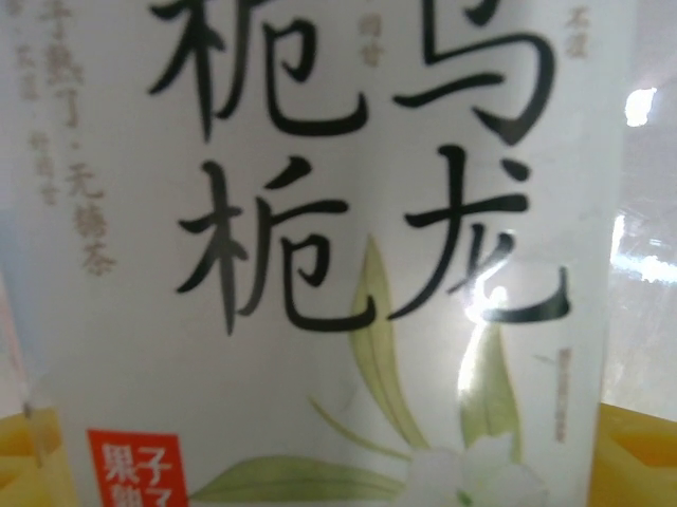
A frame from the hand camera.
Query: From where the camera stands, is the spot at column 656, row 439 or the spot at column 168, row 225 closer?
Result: spot at column 168, row 225
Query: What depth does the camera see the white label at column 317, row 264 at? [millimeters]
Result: 34
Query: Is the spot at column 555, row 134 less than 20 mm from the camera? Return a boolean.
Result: False
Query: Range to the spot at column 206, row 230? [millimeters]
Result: 34
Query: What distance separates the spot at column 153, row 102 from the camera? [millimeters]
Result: 34
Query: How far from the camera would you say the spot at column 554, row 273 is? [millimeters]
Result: 37
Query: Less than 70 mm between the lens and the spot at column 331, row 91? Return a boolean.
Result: True
